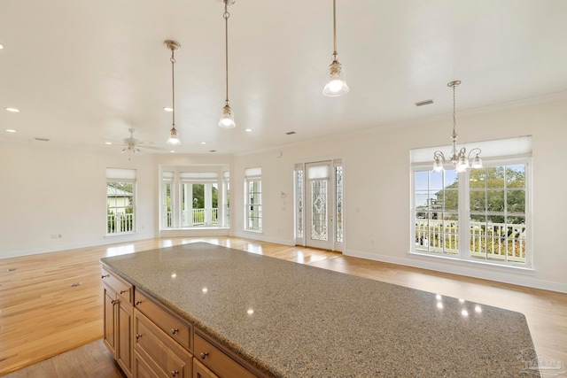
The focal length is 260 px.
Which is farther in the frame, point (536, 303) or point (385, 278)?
point (385, 278)

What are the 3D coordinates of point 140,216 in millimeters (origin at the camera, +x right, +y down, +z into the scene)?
(-4516, 867, 8234)

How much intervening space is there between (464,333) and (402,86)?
309cm

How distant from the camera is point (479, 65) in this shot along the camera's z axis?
282cm

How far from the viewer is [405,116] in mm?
4676

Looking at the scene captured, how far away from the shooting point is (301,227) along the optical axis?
7074mm

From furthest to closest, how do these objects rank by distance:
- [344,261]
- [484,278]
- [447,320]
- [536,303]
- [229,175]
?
[229,175] → [344,261] → [484,278] → [536,303] → [447,320]

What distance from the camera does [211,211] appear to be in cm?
917

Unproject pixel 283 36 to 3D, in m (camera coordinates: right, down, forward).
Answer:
(0.00, -1.32, 2.26)

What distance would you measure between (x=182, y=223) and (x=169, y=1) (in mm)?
8071

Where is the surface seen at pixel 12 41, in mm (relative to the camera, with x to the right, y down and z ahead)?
(-2336, -1277, 2252)

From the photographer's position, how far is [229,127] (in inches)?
81.7

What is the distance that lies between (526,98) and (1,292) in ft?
27.3

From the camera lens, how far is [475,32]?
2.23m

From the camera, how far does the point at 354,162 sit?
19.2 ft

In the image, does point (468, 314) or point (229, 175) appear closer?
point (468, 314)

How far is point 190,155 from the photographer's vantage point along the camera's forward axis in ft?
28.3

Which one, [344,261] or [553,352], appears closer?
[553,352]

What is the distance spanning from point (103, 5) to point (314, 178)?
5450mm

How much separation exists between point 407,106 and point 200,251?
373 centimetres

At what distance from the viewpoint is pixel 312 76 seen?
119 inches

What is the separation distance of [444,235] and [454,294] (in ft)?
4.59

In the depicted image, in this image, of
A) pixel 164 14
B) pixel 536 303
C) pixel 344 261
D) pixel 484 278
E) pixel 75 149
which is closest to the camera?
pixel 164 14
